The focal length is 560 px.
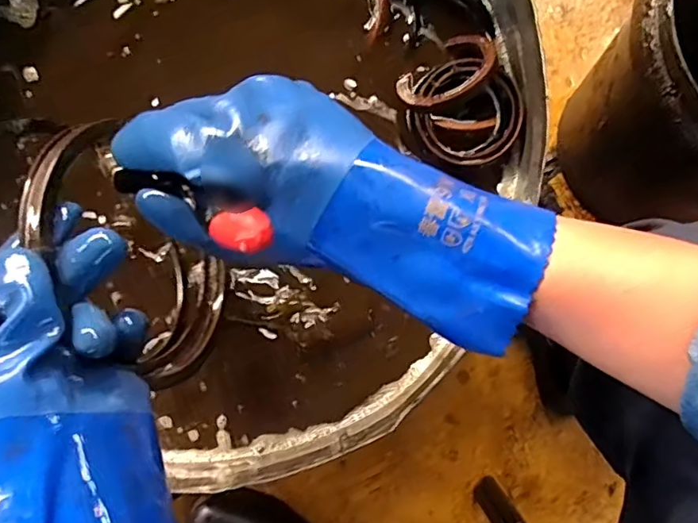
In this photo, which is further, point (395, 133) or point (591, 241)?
point (395, 133)

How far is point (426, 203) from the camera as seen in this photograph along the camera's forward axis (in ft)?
0.888

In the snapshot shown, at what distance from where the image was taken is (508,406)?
2.374 ft

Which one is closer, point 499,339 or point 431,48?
point 499,339

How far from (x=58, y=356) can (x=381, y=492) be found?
532mm

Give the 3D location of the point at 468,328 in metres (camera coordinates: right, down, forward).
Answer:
(0.062, 0.035, 0.280)

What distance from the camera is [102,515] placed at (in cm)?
26.8

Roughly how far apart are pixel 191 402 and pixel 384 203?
27.1 cm

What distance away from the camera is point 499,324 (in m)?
0.275

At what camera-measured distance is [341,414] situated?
0.448 m

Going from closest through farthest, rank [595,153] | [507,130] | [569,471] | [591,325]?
[591,325], [507,130], [595,153], [569,471]

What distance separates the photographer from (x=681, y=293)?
246mm

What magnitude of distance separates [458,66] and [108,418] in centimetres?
35.9

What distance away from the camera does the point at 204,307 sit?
17.02 inches

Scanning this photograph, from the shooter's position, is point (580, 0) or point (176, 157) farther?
point (580, 0)

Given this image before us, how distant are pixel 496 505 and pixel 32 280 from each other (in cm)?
58.3

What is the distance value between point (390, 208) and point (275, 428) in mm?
248

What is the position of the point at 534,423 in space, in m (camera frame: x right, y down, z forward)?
(0.250, 0.217, 0.721)

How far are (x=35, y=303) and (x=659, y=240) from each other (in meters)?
0.312

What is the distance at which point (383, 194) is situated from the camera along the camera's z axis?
0.275m

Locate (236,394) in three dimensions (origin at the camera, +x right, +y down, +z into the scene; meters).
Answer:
(-0.088, 0.107, 0.454)

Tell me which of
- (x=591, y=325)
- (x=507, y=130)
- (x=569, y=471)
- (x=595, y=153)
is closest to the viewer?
(x=591, y=325)

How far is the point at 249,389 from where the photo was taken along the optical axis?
454 mm
